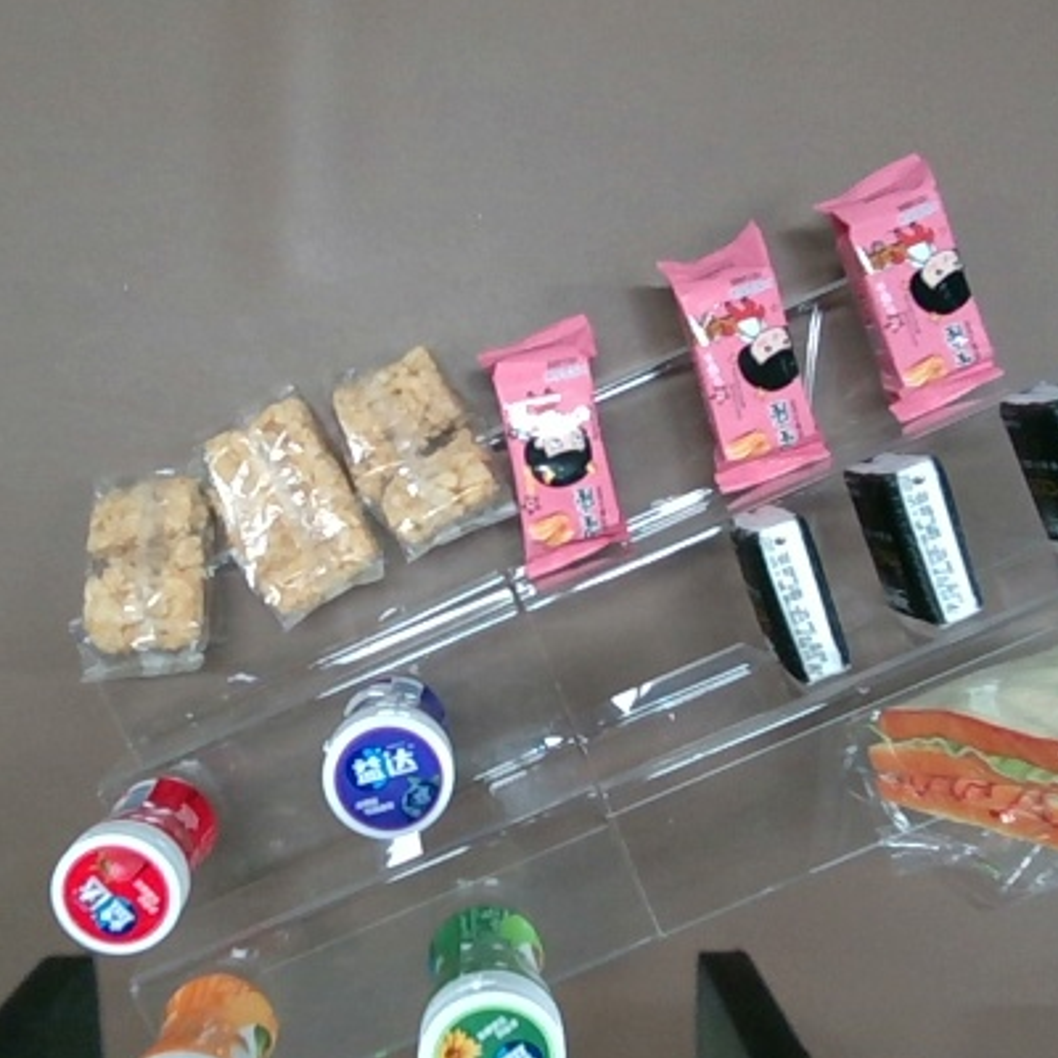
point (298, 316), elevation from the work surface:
0.0 cm.
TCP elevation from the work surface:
43.9 cm.
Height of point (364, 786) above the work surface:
17.1 cm.
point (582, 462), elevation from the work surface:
6.8 cm.
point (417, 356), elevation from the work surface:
2.5 cm.
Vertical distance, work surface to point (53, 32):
0.0 cm.
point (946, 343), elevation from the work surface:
6.7 cm.
